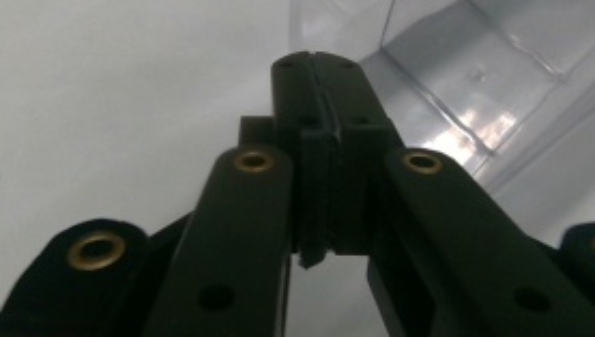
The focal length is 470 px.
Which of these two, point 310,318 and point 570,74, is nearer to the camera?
point 310,318

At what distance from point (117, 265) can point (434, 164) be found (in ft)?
0.177

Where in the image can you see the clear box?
(512, 9)

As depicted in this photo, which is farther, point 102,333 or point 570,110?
point 570,110

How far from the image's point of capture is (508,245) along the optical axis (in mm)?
65

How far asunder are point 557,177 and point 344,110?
0.084m

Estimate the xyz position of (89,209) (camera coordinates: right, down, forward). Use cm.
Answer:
(-6.0, 1.2, 13.3)

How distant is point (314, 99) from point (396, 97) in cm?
6.0

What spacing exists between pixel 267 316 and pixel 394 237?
33 millimetres

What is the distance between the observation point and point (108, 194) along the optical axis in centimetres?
13.5

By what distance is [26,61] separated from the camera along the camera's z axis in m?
0.155

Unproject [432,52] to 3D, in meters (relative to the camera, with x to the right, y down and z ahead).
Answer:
(0.048, -0.041, 0.164)

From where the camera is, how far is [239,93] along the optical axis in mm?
152

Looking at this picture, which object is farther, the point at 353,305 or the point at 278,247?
the point at 353,305

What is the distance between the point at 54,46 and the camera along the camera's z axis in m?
0.158

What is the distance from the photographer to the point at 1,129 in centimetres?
14.3

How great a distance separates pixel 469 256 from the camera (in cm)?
6.2

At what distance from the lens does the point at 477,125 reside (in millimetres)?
150
